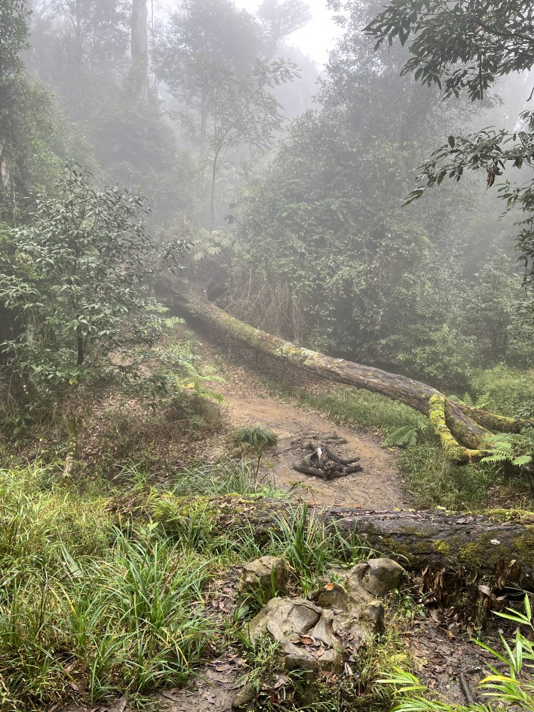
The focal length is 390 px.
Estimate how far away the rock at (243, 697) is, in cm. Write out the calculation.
Opposite edges: (254, 685), (232, 708)
True size ~ 20.1 cm
Size in the image = sqrt((254 - 232)**2 + (708 - 685)**2) = 32 px
Depth = focal length * true size / size in the image = 390 * 20.1 / 32 = 245.0 cm
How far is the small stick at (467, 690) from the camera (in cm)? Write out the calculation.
Opposite edges: (459, 673), (471, 704)
True size ~ 21.2 cm
Size in the image = sqrt((471 - 459)**2 + (704 - 673)**2) = 33 px
Depth = focal length * true size / size in the image = 390 * 21.2 / 33 = 250.5 cm
